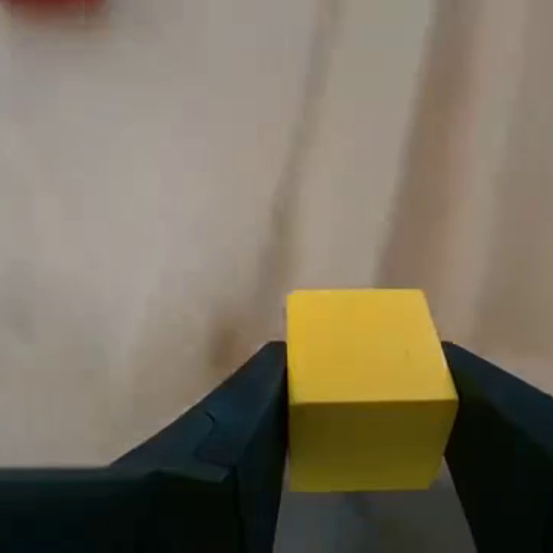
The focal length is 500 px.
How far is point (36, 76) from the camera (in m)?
0.184
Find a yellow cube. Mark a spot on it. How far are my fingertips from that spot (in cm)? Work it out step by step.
Where the fingertips would meet: at (355, 368), depth ≈ 11.0 cm
Yellow cube: at (369, 383), depth ≈ 8.7 cm
Forward = object depth - fingertip depth = 8.7 - 11.0 = -2.3 cm
Right of the fingertips ≈ 0.0 cm
Down from the fingertips ≈ -0.1 cm
Straight-line distance = √(forward² + right² + down²) = √((-2.3)² + 0.0² + (-0.1)²) = 2.3 cm
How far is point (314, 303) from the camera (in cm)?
10.3
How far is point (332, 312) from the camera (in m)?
0.101
